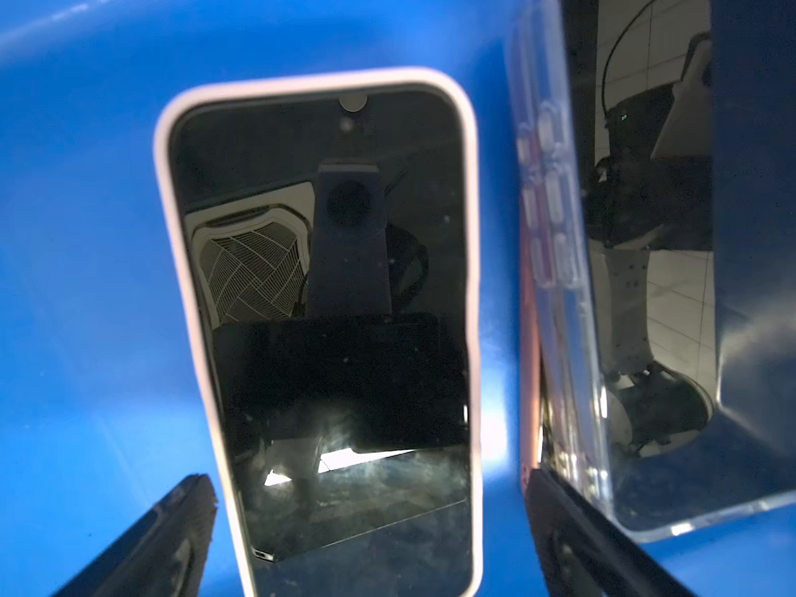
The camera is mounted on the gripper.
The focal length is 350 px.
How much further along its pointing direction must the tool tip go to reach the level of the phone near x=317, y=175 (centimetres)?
About 3.6 centimetres.
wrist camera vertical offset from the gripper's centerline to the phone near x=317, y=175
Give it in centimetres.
Go 7.1 centimetres up.
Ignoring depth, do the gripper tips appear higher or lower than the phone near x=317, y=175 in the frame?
In the frame, the gripper tips appear lower than the phone near x=317, y=175.
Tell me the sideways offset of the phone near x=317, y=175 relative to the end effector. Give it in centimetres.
Close to 1.1 centimetres left.
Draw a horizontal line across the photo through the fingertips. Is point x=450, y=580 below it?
Yes.
